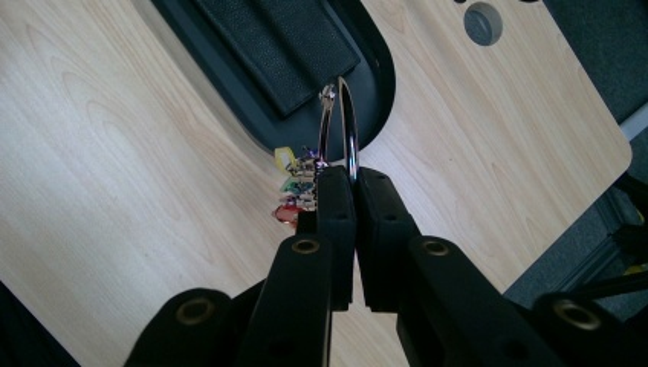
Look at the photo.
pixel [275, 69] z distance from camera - 296 mm
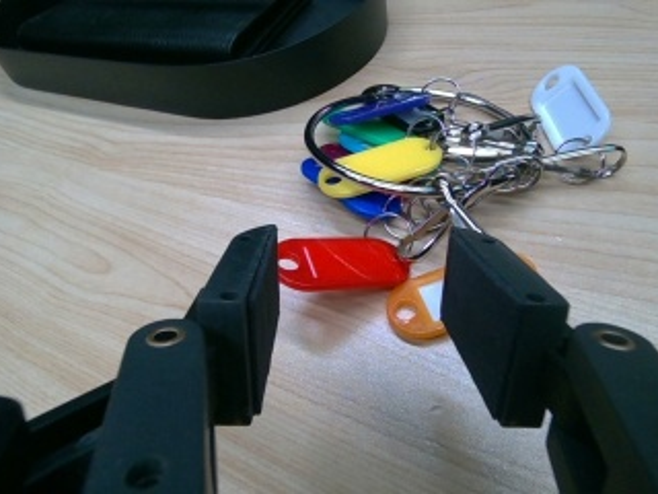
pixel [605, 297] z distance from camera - 135 mm
